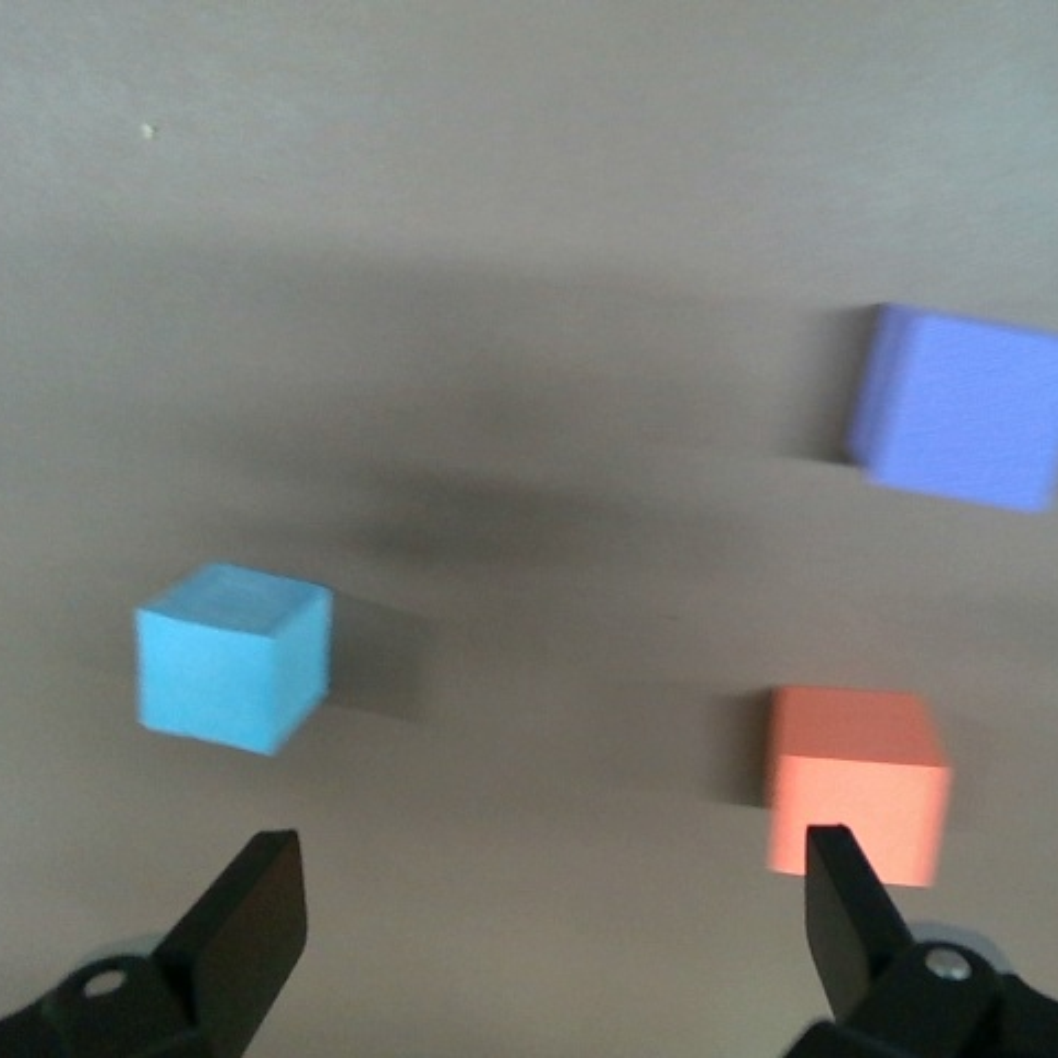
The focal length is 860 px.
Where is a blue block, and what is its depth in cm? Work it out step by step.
Location: (236, 640)
Endpoints: (138, 636), (327, 676)
Size in the image = √((327 − 138)² + (676 − 636)²) = 193 px
Physical size ≈ 8.8 cm
Distance = focal length × physical size / size in the image = 860 × 8.8 / 193 = 39.2 cm
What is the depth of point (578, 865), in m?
0.45
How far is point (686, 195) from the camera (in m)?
0.33
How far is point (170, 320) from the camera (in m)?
0.38
